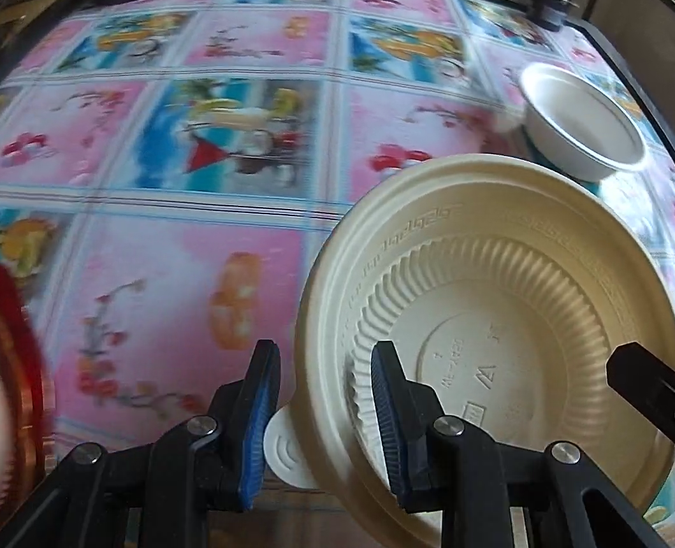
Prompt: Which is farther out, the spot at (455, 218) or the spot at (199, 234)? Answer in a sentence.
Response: Of the pair the spot at (455, 218) and the spot at (199, 234), the one farther out is the spot at (199, 234).

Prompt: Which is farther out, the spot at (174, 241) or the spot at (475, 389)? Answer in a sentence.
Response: Of the pair the spot at (174, 241) and the spot at (475, 389), the one farther out is the spot at (174, 241).

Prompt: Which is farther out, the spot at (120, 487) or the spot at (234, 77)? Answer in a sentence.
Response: Of the pair the spot at (120, 487) and the spot at (234, 77), the one farther out is the spot at (234, 77).

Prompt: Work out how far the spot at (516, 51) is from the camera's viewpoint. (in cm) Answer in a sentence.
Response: The spot at (516, 51) has a depth from the camera of 37.3 centimeters.

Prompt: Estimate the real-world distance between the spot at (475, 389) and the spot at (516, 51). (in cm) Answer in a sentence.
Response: The spot at (516, 51) lies at a distance from the spot at (475, 389) of about 41.0 centimeters.

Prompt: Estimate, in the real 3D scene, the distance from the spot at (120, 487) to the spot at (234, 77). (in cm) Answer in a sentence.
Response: The distance of the spot at (120, 487) from the spot at (234, 77) is about 30.1 centimeters.

